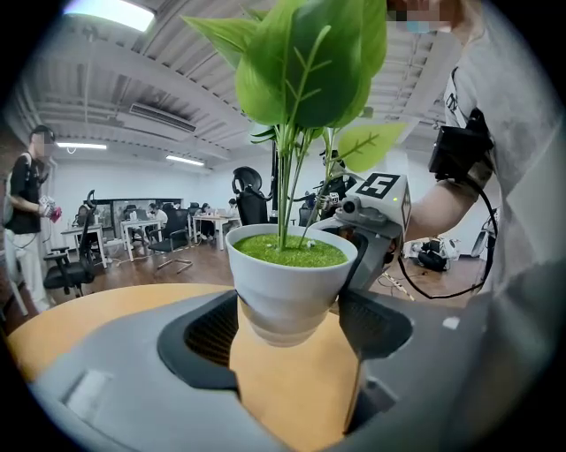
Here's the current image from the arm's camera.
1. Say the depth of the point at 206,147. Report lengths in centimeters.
Around 334.6 centimeters.
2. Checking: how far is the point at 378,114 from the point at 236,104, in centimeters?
Around 280.1 centimeters.
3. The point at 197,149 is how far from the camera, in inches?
Around 123.9 inches.
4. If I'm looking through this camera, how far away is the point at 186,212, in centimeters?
Around 199.9 centimeters.
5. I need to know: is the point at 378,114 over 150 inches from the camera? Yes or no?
No.
